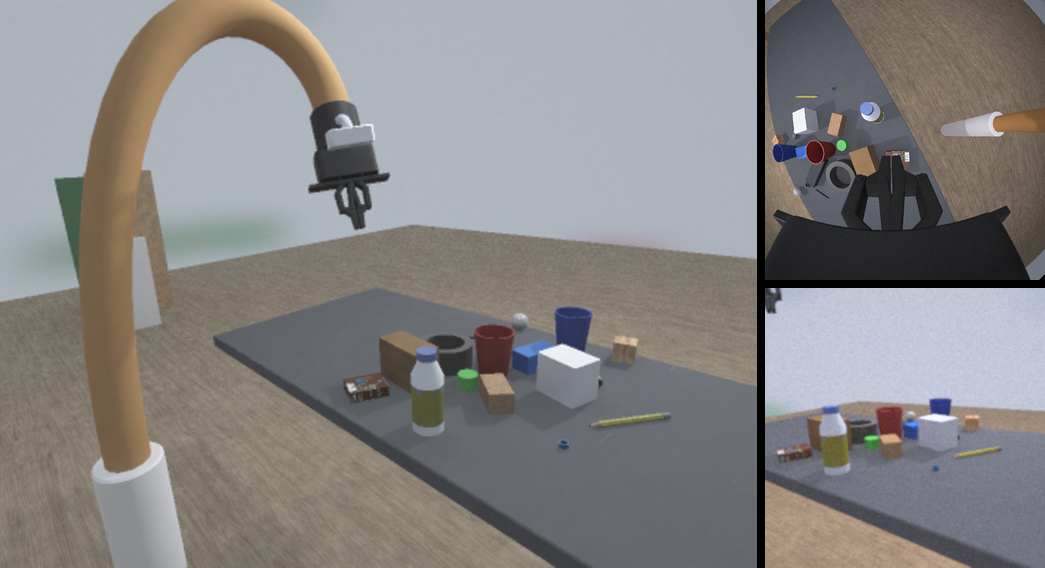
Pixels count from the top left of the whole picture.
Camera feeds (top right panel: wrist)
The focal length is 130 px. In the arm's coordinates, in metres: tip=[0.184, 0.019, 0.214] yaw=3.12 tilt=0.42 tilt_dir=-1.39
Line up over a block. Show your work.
Block: pixel (865, 160)
Going straight down, the gripper lands at: (899, 142)
Gap right in the image ≈ -0.090 m
Gap up in the image ≈ -0.044 m
Image right, in the arm's axes = (cos(yaw), sin(yaw)) = (cos(3.12), sin(3.12)) = (-1.000, 0.022)
Image up, in the arm's axes = (-sin(yaw), cos(yaw)) = (-0.022, -1.000)
Move = gap right × image right + gap up × image up = -0.090 × (-1.000, 0.022) + (-0.044) × (-0.022, -1.000) = (0.091, 0.042) m
Goal = tip + move = (0.184, 0.019) + (0.091, 0.042) = (0.275, 0.061) m
Length of the move = √(0.091² + 0.042²) = 0.100 m
Lined up before moving (within 0.02 m)? 0.100 ≥ 0.02, so no
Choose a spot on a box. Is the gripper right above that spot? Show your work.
Box: pixel (903, 156)
Going straight down, the gripper lands at: (899, 142)
Gap right in the image ≈ 0.012 m
Gap up in the image ≈ -0.041 m
Image right, in the arm's axes = (cos(yaw), sin(yaw)) = (cos(3.12), sin(3.12)) = (-1.000, 0.022)
Image up, in the arm's axes = (-sin(yaw), cos(yaw)) = (-0.022, -1.000)
Move = gap right × image right + gap up × image up = 0.012 × (-1.000, 0.022) + (-0.041) × (-0.022, -1.000) = (-0.011, 0.041) m
Goal = tip + move = (0.184, 0.019) + (-0.011, 0.041) = (0.173, 0.060) m
Length of the move = √((-0.011)² + 0.041²) = 0.042 m
Lined up (within 0.02 m)? 0.042 ≥ 0.02, so no
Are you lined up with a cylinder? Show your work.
Cylinder: pixel (842, 145)
Going straight down, the gripper lands at: (899, 142)
Gap right in the image ≈ -0.179 m
Gap up in the image ≈ -0.006 m
Image right, in the arm's axes = (cos(yaw), sin(yaw)) = (cos(3.12), sin(3.12)) = (-1.000, 0.022)
Image up, in the arm's axes = (-sin(yaw), cos(yaw)) = (-0.022, -1.000)
Move = gap right × image right + gap up × image up = -0.179 × (-1.000, 0.022) + (-0.006) × (-0.022, -1.000) = (0.179, 0.002) m
Goal = tip + move = (0.184, 0.019) + (0.179, 0.002) = (0.363, 0.021) m
Length of the move = √(0.179² + 0.002²) = 0.179 m
Lined up (within 0.02 m)? 0.179 ≥ 0.02, so no
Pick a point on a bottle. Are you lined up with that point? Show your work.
Bottle: pixel (873, 115)
Going straight down, the gripper lands at: (899, 142)
Gap right in the image ≈ -0.058 m
Gap up in the image ≈ 0.074 m
Image right, in the arm's axes = (cos(yaw), sin(yaw)) = (cos(3.12), sin(3.12)) = (-1.000, 0.022)
Image up, in the arm's axes = (-sin(yaw), cos(yaw)) = (-0.022, -1.000)
Move = gap right × image right + gap up × image up = -0.058 × (-1.000, 0.022) + 0.074 × (-0.022, -1.000) = (0.056, -0.075) m
Goal = tip + move = (0.184, 0.019) + (0.056, -0.075) = (0.240, -0.056) m
Length of the move = √(0.056² + (-0.075)²) = 0.094 m
Lined up (within 0.02 m)? 0.094 ≥ 0.02, so no
